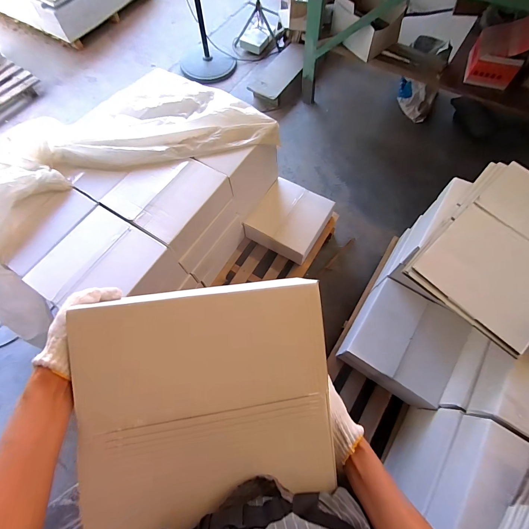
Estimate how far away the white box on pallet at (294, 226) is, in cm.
132.4
